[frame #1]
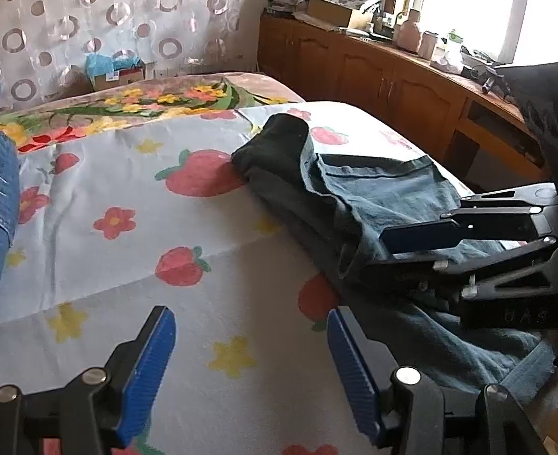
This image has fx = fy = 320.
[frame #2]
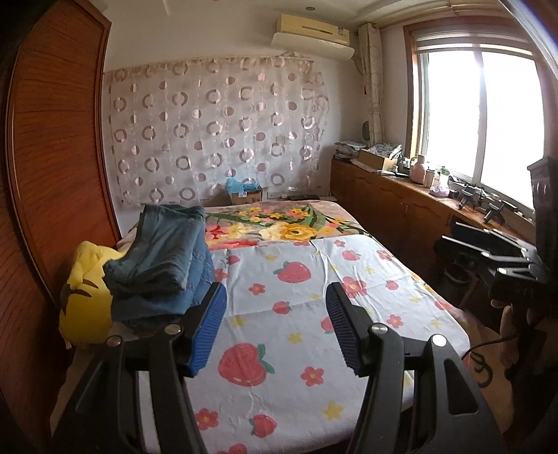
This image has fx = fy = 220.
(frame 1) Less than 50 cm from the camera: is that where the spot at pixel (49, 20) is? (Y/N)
N.
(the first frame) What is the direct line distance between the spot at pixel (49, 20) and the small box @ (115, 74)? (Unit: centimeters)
About 55.8 cm.
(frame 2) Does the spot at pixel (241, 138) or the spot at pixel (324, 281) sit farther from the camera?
The spot at pixel (241, 138).
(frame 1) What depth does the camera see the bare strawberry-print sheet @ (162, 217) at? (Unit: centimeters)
About 23.5 cm.
